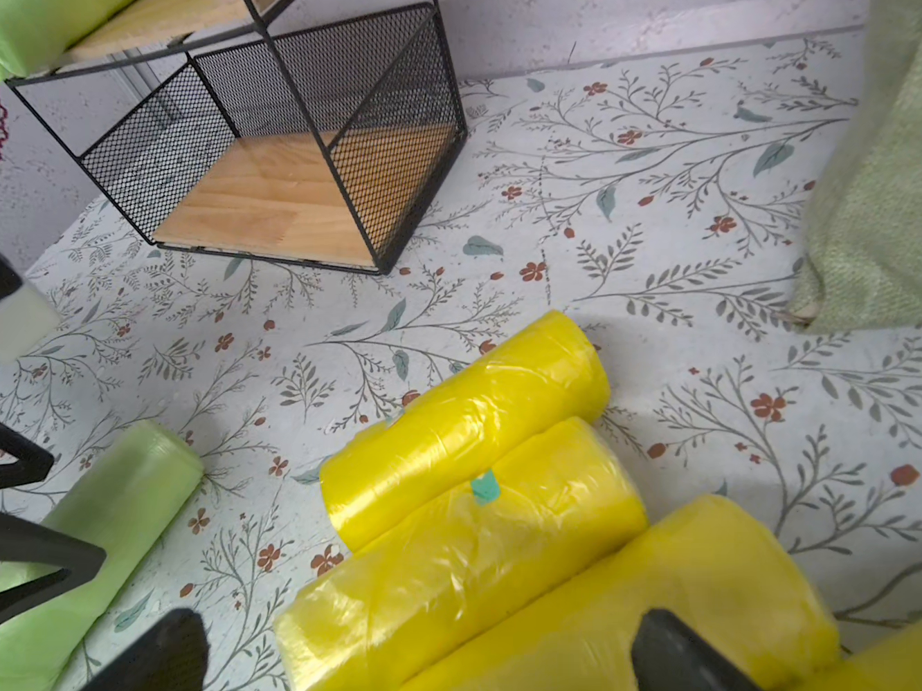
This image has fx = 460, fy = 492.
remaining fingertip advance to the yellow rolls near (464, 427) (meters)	0.109
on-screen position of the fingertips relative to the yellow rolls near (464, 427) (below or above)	below
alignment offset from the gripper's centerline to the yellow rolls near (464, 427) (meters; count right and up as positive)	+0.019, -0.022
